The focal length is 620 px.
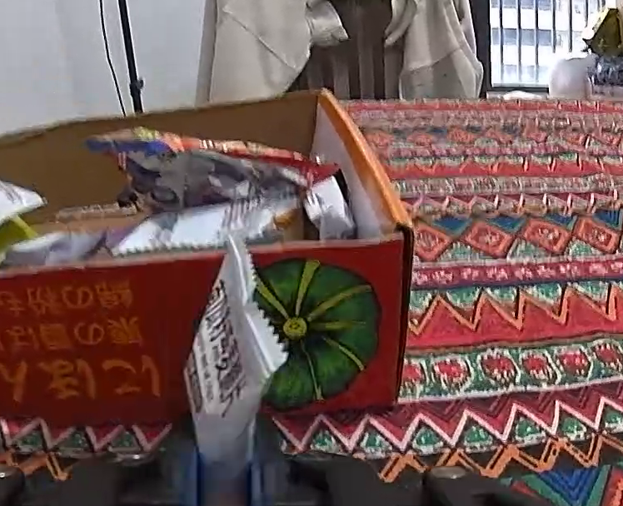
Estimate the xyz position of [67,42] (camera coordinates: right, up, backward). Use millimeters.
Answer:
(-753, 683, -1781)

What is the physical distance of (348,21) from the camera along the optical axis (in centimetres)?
113.7

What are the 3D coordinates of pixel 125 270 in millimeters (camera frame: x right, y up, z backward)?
(-56, -5, -183)

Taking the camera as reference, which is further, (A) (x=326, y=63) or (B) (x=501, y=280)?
(A) (x=326, y=63)

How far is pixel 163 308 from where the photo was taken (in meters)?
0.190

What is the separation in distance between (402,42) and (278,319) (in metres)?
1.037

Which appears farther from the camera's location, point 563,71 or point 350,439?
point 563,71

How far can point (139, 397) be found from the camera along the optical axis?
8.20 inches

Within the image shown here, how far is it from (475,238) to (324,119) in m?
0.114

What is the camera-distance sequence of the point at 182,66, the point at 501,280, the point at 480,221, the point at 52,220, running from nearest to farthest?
the point at 501,280 < the point at 480,221 < the point at 52,220 < the point at 182,66

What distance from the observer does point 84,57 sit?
1.815 m

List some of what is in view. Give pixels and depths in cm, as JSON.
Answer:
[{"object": "open red cardboard box", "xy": [19, 363], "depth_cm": 19.6}]

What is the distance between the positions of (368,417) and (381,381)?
0.050ft

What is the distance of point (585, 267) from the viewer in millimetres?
313

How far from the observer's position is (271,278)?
189 mm

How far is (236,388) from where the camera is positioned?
10.9 cm

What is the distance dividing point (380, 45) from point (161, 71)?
850 millimetres

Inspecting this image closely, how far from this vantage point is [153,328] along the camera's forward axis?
194 millimetres
